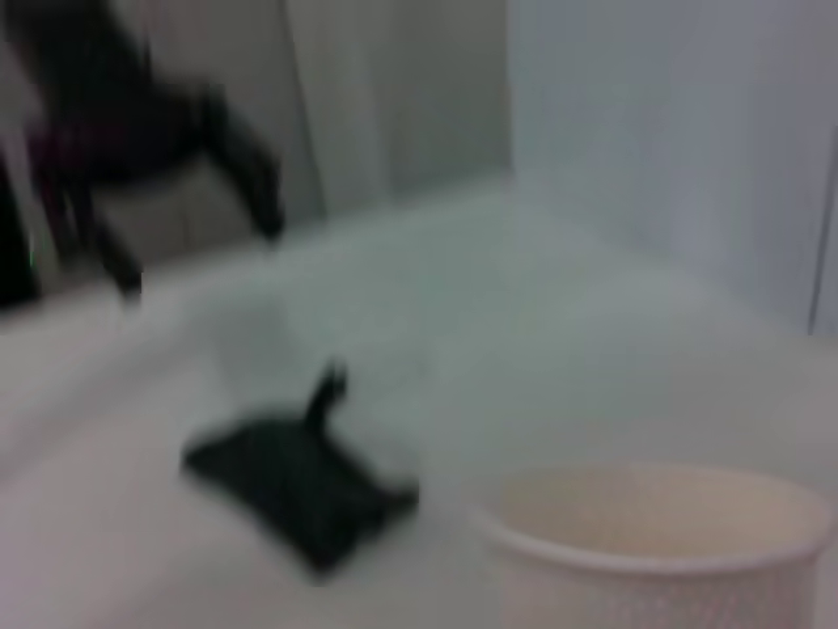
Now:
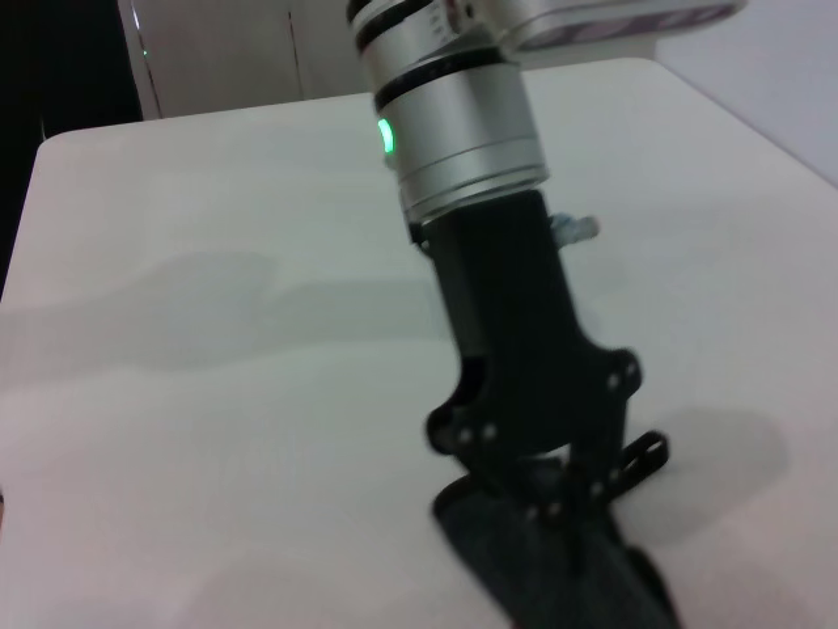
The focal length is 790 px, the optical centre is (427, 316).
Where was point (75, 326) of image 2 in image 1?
out of view
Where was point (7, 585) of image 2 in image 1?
out of view
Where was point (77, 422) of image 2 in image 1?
out of view
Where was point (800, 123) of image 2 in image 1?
[663, 192]
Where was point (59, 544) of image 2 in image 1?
out of view
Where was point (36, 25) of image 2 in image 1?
out of view
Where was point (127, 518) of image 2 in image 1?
out of view
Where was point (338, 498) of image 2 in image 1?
out of view
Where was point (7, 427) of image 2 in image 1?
out of view
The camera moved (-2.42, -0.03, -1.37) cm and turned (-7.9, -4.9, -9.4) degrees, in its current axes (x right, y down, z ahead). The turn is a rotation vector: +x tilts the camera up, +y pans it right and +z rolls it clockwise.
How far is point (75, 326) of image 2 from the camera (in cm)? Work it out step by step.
Same point in image 1: out of view, so can't triangulate
Depth ≈ 48.1 cm
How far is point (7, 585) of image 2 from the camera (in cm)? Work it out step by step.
Same point in image 1: out of view, so can't triangulate
Depth ≈ 34.4 cm
